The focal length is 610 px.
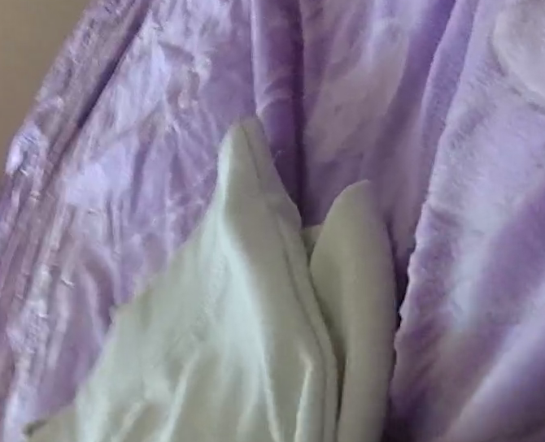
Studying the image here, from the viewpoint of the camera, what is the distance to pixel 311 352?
13.1cm

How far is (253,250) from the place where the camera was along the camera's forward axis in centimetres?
16.2

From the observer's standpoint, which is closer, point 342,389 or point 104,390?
point 342,389

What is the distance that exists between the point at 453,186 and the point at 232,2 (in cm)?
27.9

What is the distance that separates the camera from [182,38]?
42.1 centimetres

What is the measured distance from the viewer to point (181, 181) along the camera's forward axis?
1.066 feet

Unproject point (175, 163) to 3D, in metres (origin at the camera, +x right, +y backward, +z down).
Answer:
(-0.055, -0.340, -0.033)

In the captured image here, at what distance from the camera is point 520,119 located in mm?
96

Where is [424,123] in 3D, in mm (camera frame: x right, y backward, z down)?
(39, -153, -26)

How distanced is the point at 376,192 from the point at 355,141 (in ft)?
0.130

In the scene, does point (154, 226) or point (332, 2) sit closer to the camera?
point (332, 2)

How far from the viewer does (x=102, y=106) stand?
60.8 cm

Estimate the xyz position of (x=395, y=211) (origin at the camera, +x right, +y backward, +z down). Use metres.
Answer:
(0.031, -0.151, -0.003)

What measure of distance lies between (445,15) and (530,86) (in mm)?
68

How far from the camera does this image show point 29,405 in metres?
0.452

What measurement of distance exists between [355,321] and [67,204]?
478mm

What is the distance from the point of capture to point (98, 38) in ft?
2.822

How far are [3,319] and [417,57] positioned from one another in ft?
1.900

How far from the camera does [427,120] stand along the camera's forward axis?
150 mm

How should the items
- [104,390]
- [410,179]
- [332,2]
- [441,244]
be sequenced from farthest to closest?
[104,390]
[332,2]
[410,179]
[441,244]

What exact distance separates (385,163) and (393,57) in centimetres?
3.9

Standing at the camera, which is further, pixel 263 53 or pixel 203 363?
pixel 263 53

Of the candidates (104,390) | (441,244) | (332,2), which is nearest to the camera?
(441,244)
